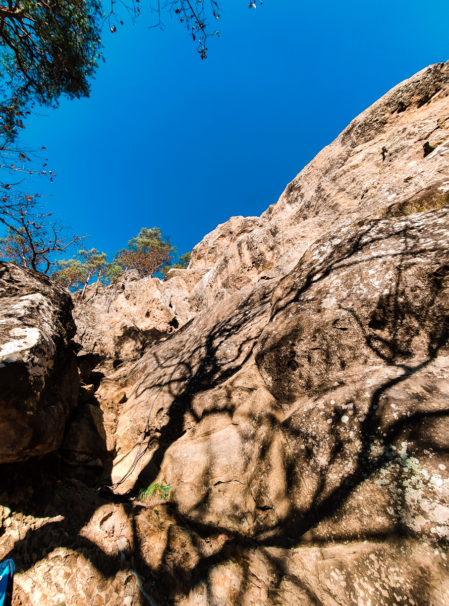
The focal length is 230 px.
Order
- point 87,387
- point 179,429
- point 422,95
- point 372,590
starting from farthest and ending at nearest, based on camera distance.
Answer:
point 422,95 → point 87,387 → point 179,429 → point 372,590

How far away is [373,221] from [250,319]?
326 centimetres

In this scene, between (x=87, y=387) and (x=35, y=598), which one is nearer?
(x=35, y=598)

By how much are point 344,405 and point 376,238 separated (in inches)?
108

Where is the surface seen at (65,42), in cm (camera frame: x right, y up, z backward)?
(-414, 679, -606)

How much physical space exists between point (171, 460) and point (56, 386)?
81.7 inches

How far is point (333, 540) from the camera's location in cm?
208

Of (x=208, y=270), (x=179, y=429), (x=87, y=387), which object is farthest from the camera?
(x=208, y=270)

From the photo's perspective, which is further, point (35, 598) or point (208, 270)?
point (208, 270)

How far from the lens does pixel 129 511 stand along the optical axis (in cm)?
274

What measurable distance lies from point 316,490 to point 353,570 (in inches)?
23.8

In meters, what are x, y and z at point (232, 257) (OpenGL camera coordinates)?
(0.38, 2.22, -11.44)

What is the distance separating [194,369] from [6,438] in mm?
3268

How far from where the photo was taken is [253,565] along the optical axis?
2135 mm

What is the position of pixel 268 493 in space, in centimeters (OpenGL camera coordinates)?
(52, -226, -277)

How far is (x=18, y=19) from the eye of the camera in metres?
4.58

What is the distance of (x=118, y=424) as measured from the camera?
531 cm

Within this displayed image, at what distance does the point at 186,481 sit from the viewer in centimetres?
330

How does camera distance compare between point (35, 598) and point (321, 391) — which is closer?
point (35, 598)

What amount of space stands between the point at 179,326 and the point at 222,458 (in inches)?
347

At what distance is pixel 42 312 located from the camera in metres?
3.56

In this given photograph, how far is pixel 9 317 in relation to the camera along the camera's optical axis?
9.81 ft

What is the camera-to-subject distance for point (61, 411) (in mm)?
3211
